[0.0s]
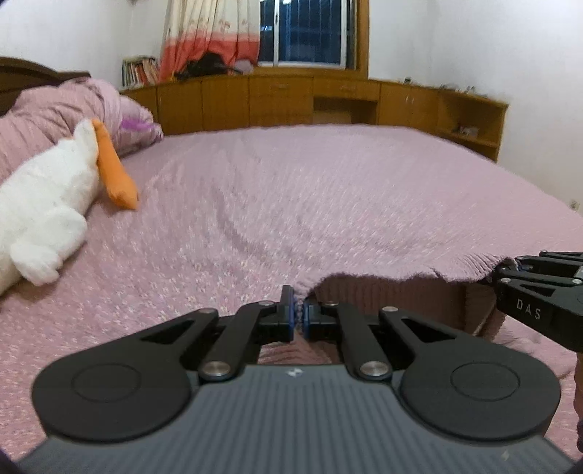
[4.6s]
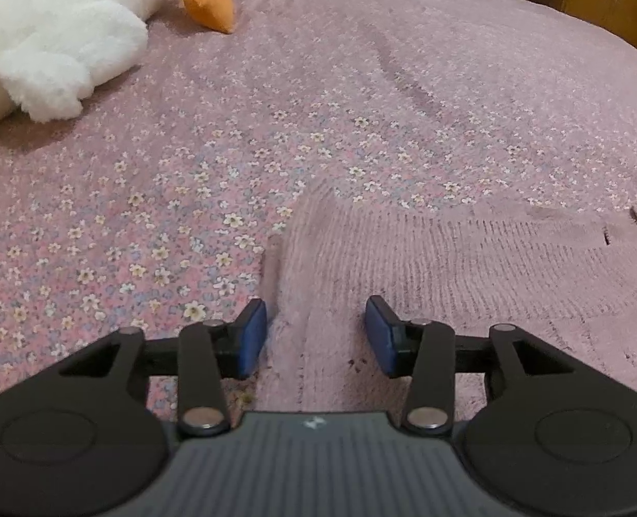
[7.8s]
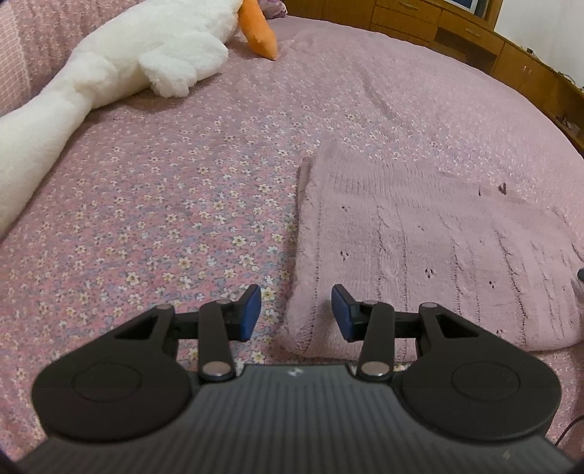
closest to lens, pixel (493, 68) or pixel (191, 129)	pixel (191, 129)
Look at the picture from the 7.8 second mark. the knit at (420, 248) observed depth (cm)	22.7
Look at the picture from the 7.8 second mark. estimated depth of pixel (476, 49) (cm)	166.3
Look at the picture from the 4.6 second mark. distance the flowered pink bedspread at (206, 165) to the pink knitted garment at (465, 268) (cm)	18.5
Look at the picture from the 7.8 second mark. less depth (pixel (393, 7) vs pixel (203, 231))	pixel (203, 231)
